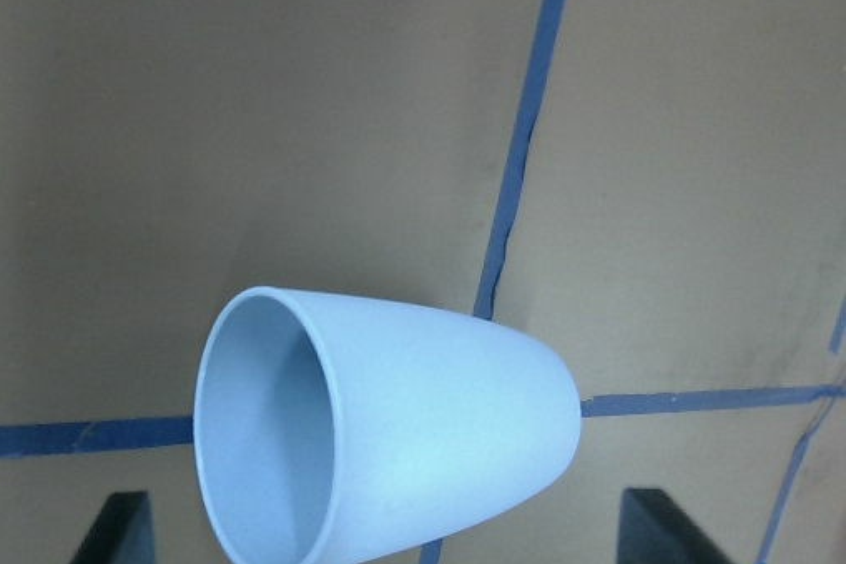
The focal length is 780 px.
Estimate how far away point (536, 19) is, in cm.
26.1
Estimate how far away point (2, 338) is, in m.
0.21
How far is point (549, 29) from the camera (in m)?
0.26
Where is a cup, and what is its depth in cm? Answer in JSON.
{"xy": [368, 426], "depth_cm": 18.2}
